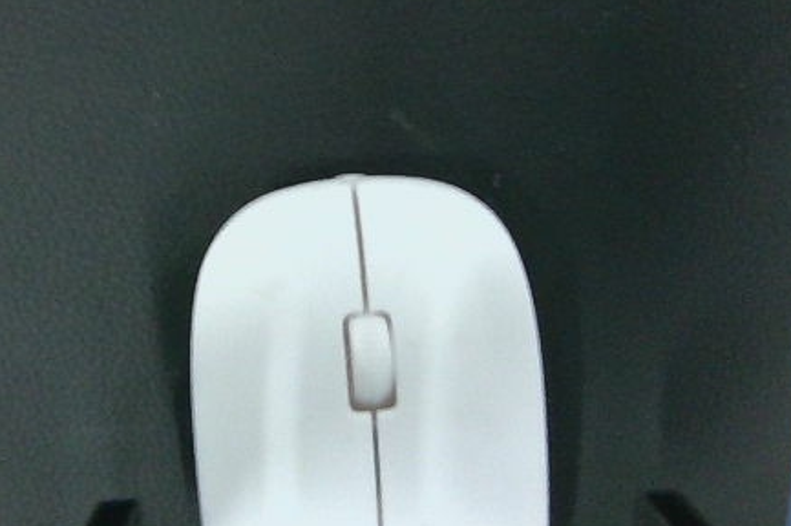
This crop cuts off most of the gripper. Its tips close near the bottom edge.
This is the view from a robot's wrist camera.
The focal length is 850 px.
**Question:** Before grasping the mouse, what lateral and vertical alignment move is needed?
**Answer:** Move the gripper 0.2in left and 1.3in up.

